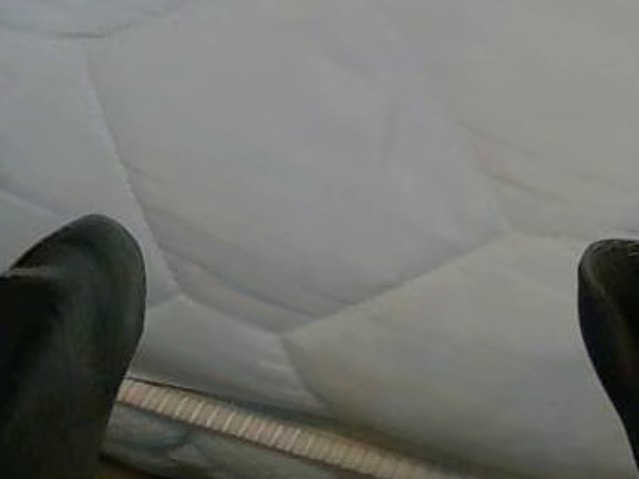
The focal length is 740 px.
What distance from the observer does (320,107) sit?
24.3 cm

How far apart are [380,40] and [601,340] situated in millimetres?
173

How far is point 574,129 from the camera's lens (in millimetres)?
243

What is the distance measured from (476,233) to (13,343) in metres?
0.188

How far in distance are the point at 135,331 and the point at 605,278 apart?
6.4 cm

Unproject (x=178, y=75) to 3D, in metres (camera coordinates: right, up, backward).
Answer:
(-0.048, 0.055, -0.245)

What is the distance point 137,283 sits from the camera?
104mm

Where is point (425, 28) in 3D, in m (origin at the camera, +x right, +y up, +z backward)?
(0.037, 0.074, -0.253)

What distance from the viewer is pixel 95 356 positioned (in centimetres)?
8.3

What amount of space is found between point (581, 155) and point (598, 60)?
0.121 feet

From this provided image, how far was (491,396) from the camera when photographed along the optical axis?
0.792 feet

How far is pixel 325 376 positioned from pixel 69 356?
0.181 meters

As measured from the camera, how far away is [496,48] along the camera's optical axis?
25.2 cm

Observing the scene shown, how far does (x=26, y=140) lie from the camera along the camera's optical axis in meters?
0.243

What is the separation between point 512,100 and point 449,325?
0.256 ft

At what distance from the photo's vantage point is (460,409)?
9.65 inches

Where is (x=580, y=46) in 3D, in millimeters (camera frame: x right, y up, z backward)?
(90, 67, -253)

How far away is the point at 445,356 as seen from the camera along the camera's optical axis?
0.240 metres
